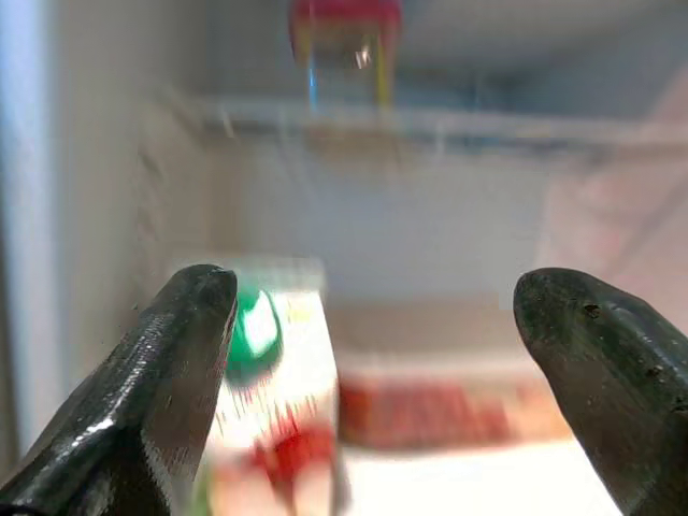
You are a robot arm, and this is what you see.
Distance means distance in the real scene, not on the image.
Straight-line distance, the spot at x=642, y=326 to the spot at x=14, y=344? 13.8 cm
In this picture, how far from the camera is the spot at x=53, y=228? 11.7 cm
Does the spot at x=14, y=344 or the spot at x=340, y=66 sit farther from the camera? The spot at x=340, y=66
farther from camera: the spot at x=161, y=331 than the spot at x=679, y=145? (yes/no) No
